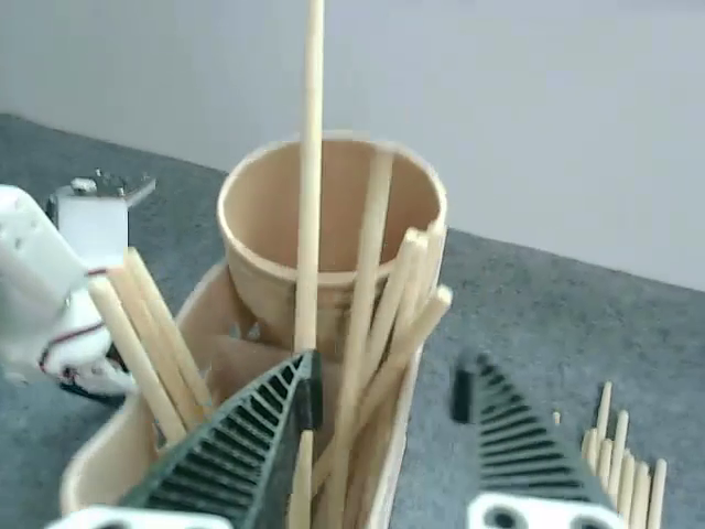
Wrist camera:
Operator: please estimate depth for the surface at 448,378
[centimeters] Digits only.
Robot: 33.1
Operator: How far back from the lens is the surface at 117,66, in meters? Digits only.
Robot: 0.498
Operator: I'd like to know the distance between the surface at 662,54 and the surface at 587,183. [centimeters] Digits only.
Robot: 10.0
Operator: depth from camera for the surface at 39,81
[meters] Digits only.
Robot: 0.546
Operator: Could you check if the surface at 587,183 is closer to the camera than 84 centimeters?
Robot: yes
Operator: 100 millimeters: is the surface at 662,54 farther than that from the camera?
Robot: yes
